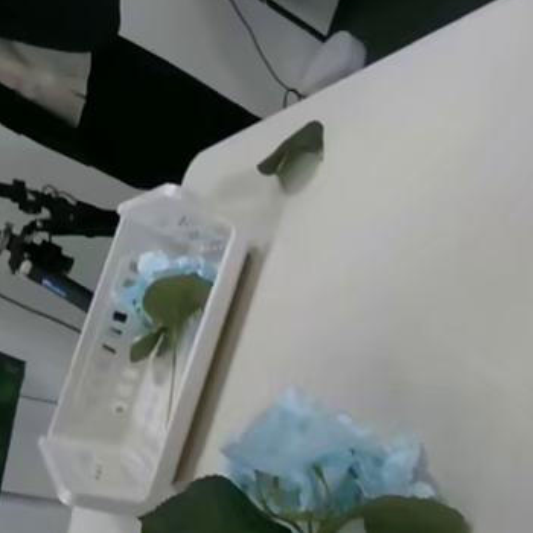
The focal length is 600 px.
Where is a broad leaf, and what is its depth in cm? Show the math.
Location: (210, 523)
Edge pixels: (142, 524), (280, 524)
Size in pixels = 280 − 142 = 138 px
Actual size ≈ 9.4 cm
Distance = focal length × actual size ÷ size in pixels = 600 × 9.4 ÷ 138 = 40.9 cm
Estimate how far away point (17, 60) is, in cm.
142.9
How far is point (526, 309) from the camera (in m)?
0.350
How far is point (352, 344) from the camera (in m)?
0.485
